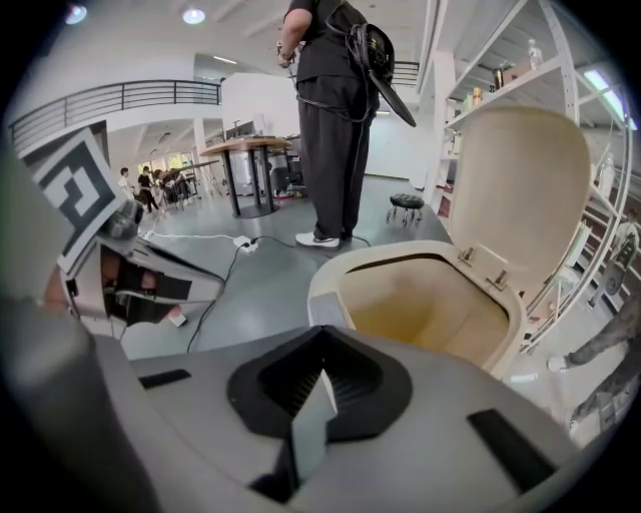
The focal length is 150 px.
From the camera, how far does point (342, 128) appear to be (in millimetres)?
577

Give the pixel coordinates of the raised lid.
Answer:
(521, 191)

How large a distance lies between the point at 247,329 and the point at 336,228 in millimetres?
659

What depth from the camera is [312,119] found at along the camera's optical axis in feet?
1.87

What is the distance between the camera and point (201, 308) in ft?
1.84

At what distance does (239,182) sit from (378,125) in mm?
4520

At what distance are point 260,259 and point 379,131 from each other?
541.3 centimetres

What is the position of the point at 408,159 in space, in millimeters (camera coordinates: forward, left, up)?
(4041, -2760, 2960)

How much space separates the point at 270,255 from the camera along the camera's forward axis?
902 millimetres

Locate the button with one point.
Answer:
(327, 308)

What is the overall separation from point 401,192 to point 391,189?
279 mm

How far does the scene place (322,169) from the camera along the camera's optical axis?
2.256ft

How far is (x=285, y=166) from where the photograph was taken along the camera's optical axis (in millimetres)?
1922

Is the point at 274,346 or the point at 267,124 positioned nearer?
the point at 274,346

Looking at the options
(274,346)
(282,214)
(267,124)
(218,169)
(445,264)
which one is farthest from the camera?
(218,169)

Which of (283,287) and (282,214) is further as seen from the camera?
(282,214)

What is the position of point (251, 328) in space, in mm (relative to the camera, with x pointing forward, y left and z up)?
(508, 262, -285)

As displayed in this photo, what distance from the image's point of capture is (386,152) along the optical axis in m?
4.22

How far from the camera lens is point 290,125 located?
2.97m
